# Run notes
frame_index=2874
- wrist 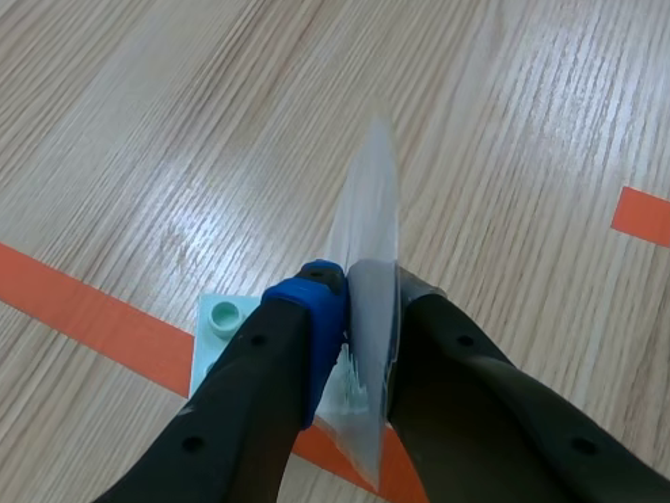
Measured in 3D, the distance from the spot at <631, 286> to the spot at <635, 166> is 50 mm.
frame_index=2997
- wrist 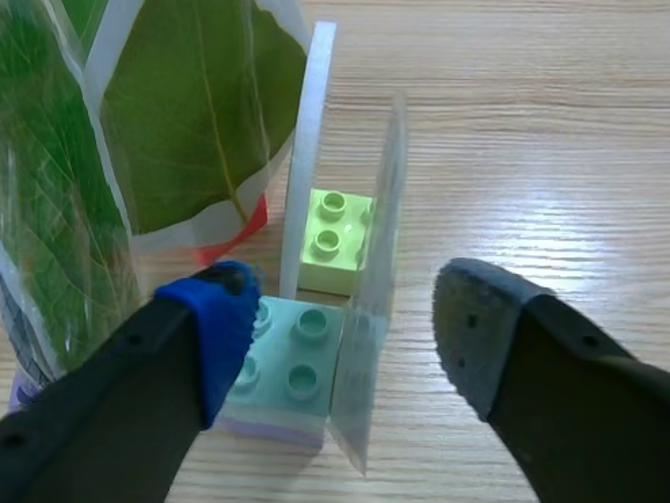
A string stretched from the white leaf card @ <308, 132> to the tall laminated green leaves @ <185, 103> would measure 41 mm.
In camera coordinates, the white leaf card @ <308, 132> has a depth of 128 mm.
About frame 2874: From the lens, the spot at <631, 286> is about 184 mm away.
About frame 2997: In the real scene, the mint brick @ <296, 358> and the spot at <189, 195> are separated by 64 mm, point to point.
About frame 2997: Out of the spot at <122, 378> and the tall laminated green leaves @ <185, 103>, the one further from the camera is the tall laminated green leaves @ <185, 103>.
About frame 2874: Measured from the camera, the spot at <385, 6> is 256 mm away.
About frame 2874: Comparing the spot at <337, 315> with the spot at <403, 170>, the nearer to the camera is the spot at <337, 315>.
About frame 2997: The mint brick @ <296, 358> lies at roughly 152 mm from the camera.
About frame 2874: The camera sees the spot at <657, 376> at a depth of 170 mm.
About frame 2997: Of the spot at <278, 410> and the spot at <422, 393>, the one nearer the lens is the spot at <278, 410>.
